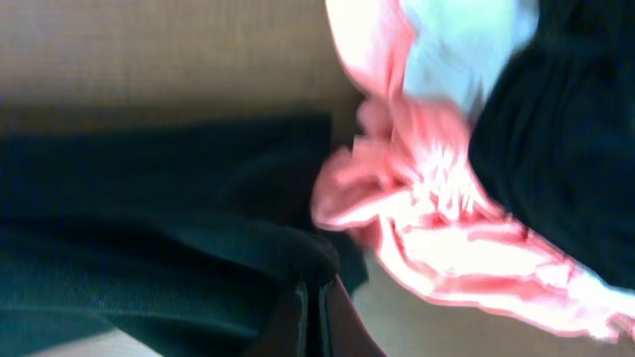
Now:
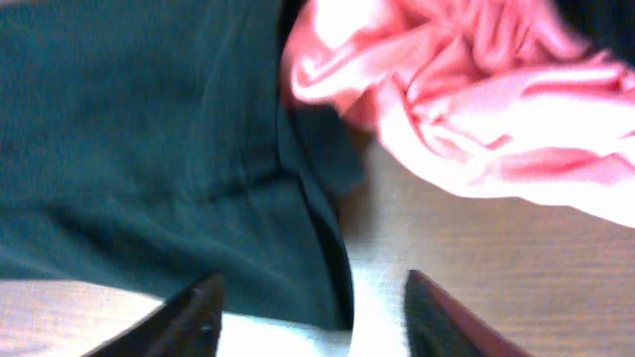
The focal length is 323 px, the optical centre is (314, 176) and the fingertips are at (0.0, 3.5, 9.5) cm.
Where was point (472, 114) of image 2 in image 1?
[437, 247]
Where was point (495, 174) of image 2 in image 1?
[455, 287]
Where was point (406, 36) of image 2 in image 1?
[393, 192]
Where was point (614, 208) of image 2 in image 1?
[536, 317]
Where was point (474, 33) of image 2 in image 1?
[438, 196]
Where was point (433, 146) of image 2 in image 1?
[412, 264]
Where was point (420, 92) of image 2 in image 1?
[403, 228]
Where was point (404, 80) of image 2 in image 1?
[393, 219]
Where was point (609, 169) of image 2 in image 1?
[529, 290]
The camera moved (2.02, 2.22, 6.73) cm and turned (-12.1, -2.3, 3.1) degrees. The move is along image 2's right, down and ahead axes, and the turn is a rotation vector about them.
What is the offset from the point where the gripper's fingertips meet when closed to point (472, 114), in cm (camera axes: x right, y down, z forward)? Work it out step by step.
Match in image 1: (437, 247)
Lens distortion: small
With the camera's turn undone = (437, 247) rotated by (12.1, 2.3, -3.1) degrees = (451, 171)
Parallax in y = 171 - 114 = 57 px
Pixels from centre = 171 - 176 = -5 px
Depth = (focal length × move down - pixels from centre × move ahead) / parallax = (323 × 2.22 - (-5) × 6.73) / 57 = (717.06 - (-33.65)) / 57 = 750.71 / 57 = 13.2 cm
Right of the camera = (x - centre x) × depth / focal length = (472 - 314) × 13.2 / 323 = 6.5 cm
Down from the camera = (y - centre y) × depth / focal length = (114 - 176) × 13.2 / 323 = -2.5 cm
Offset = (right, down, depth) - fingertips = (6.5, -2.5, 13.2) - (0.0, 3.5, 9.5) = (6.5, -6.0, 3.7) cm
Between the fingers? no
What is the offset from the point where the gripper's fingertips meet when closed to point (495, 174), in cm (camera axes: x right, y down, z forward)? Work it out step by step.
Match in image 1: (455, 287)
Lens distortion: small
With the camera's turn undone = (455, 287) rotated by (12.1, 2.3, -3.1) degrees = (468, 208)
Parallax in y = 208 - 174 = 34 px
Pixels from centre = 208 - 176 = 32 px
Depth = (focal length × move down - pixels from centre × move ahead) / parallax = (323 × 2.22 - 32 × 6.73) / 34 = (717.06 - 215.36) / 34 = 501.7 / 34 = 14.8 cm
Right of the camera = (x - centre x) × depth / focal length = (495 - 314) × 14.8 / 323 = 8.3 cm
Down from the camera = (y - centre y) × depth / focal length = (174 - 176) × 14.8 / 323 = -0.1 cm
Offset = (right, down, depth) - fingertips = (8.3, -0.1, 14.8) - (0.0, 3.5, 9.5) = (8.3, -3.6, 5.3) cm
Between the fingers? no
